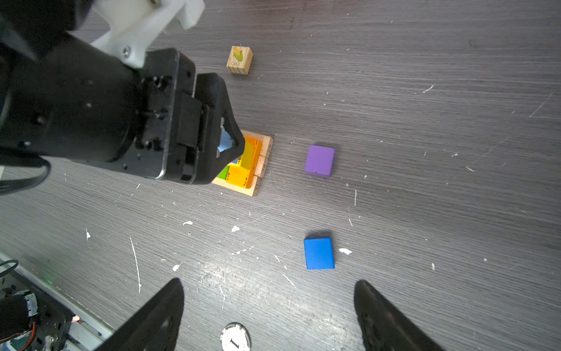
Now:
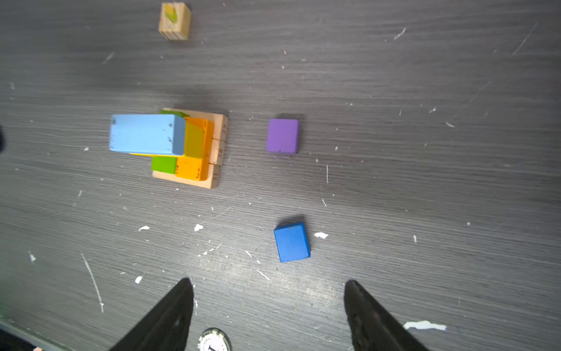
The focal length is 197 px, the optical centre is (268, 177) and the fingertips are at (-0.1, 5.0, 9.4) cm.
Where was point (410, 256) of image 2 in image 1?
[428, 283]
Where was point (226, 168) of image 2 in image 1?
[266, 181]
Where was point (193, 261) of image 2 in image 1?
[227, 258]
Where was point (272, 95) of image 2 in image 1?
[313, 125]
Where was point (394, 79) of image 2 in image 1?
[421, 125]
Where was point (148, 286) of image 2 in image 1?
[183, 275]
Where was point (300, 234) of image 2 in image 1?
[328, 247]
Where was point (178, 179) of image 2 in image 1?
[226, 184]
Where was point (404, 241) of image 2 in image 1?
[423, 268]
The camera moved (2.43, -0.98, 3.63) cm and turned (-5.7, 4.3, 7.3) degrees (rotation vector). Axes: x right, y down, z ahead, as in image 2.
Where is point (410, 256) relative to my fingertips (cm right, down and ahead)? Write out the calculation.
Match in image 1: (428, 283)
Lens distortion: small, but non-square pixels can throw off triangulation
Estimated depth ≈ 17.7 cm
Right of the camera ≈ 12.8 cm
Down from the camera ≈ 6.7 cm
From the fingertips = (right, down, depth) - fingertips = (12.8, 6.7, 17.7) - (-0.1, 5.0, 9.4) = (12.9, 1.7, 8.3) cm
Would closing now pinch that exact spot? no
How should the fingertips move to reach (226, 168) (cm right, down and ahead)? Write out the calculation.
Match in image 1: (266, 181)
Lens distortion: small
With the camera's turn undone = (266, 181) rotated by (5.7, -4.3, -7.3) degrees = (250, 163)
Parallax in x = 250 - 226 = 24 px
Pixels from centre = 250 - 268 = -18 px
Depth = (focal length · move right - pixels from centre · move ahead) / parallax = (197 · 2.43 - (-18) · 3.63) / 24 = (478.71 - (-65.34)) / 24 = 544.05 / 24 = 22.7 cm
Right of the camera ≈ -5.0 cm
Down from the camera ≈ -0.9 cm
From the fingertips = (right, down, depth) - fingertips = (-5.0, -0.9, 22.7) - (-0.1, 5.0, 9.4) = (-4.9, -5.9, 13.3) cm
Would closing now pinch that exact spot? no
